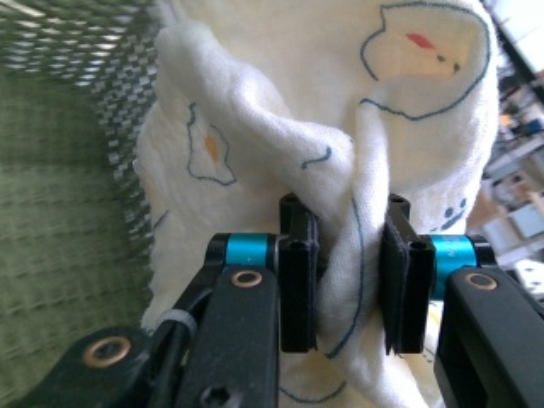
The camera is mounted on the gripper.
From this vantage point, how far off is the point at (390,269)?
I'd estimate 8.4 cm.
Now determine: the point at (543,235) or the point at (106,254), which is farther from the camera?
The farther one is the point at (543,235).
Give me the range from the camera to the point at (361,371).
I'd say 9.1 cm.
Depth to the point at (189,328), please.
The point at (189,328) sits about 6.6 cm away.
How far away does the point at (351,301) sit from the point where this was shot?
The point at (351,301) sits about 8.9 cm away.
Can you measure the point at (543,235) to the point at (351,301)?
It's about 417.0 cm.
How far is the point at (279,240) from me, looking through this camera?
Roughly 8.4 cm from the viewpoint.
